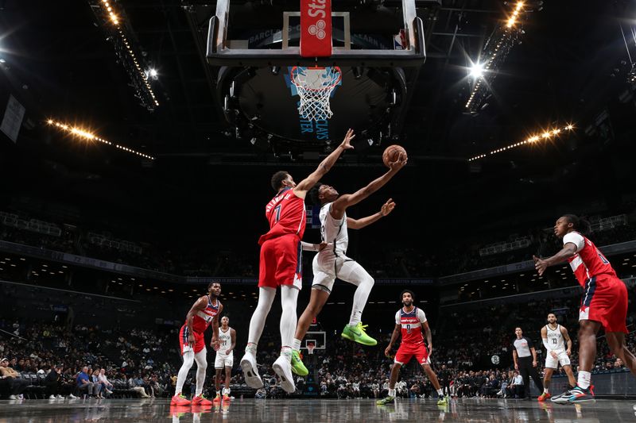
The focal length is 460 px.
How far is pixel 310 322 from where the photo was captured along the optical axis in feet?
17.4

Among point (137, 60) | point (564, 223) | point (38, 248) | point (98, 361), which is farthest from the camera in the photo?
point (38, 248)

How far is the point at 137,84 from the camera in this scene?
55.2 feet

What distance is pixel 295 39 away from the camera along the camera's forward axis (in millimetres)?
6121

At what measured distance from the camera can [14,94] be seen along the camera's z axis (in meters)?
20.5

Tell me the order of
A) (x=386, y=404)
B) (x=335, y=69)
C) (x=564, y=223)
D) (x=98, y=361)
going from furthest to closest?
1. (x=98, y=361)
2. (x=335, y=69)
3. (x=386, y=404)
4. (x=564, y=223)

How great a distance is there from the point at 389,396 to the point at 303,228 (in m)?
4.72

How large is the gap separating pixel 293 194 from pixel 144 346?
25609 millimetres

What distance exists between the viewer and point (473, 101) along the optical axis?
59.4 feet

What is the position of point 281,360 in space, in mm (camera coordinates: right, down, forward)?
(-349, 1411, 4344)

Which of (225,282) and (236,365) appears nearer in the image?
(236,365)

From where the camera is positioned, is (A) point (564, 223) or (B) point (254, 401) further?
(B) point (254, 401)

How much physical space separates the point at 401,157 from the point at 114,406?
649 cm

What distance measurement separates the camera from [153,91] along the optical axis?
699 inches

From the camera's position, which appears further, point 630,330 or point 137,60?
point 630,330

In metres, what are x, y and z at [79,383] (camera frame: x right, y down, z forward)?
(-8.09, 5.86, 15.63)

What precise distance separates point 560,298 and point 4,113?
31.4 metres

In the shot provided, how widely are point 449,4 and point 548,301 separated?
20395 millimetres

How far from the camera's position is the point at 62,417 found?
447 cm

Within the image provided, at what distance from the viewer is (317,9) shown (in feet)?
20.4

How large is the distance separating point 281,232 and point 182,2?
977 cm

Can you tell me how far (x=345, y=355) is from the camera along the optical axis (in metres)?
27.8

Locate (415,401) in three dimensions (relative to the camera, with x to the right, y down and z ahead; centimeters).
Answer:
(236, 461, 1112)
